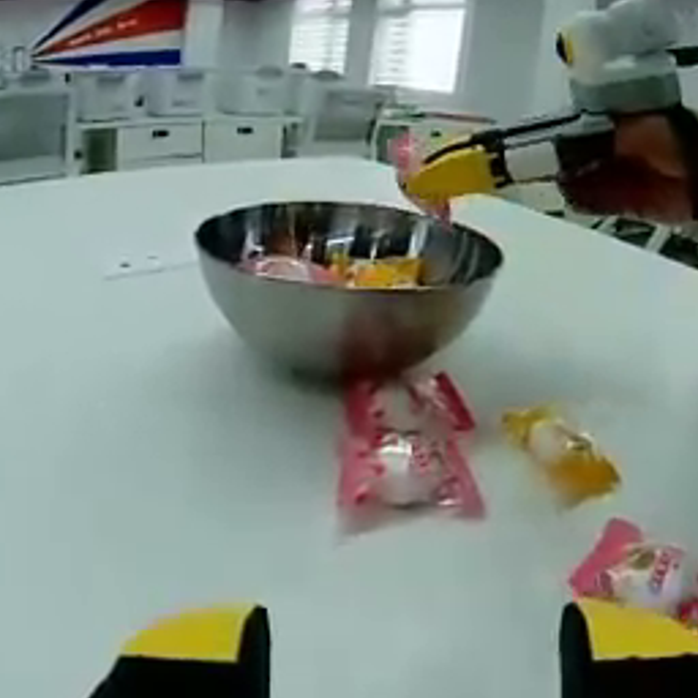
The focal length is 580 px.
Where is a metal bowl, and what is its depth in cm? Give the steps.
Pixel: (328, 331)
Edges: (208, 290), (486, 290)
Span in the image = 486 - 208 = 278 px
Physical span ≈ 15.8 cm
Depth = focal length * physical span / span in the image = 580 * 15.8 / 278 = 33.0 cm
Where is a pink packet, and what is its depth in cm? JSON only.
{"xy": [631, 571], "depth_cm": 21.9}
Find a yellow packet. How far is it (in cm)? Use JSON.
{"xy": [565, 453], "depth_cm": 29.8}
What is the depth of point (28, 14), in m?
5.45
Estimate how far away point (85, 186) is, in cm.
85.2
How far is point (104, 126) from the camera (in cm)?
199.4
